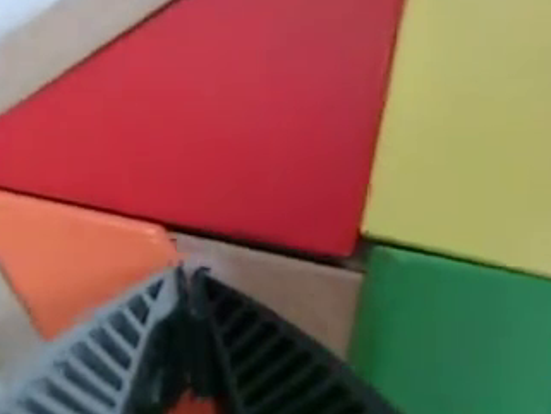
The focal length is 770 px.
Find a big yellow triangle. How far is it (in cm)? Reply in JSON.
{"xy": [519, 160], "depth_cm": 12.4}
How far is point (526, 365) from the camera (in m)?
0.12
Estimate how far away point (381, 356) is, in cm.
12.4
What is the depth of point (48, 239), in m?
0.12
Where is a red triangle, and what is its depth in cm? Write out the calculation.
Location: (225, 121)
Edge pixels: (177, 0), (344, 253)
Apparent size = sqrt((344 - 177)^2 + (253 - 0)^2) = 303 px
True size: about 4.8 cm
Distance = focal length * true size / apparent size = 770 * 4.8 / 303 = 12.2 cm
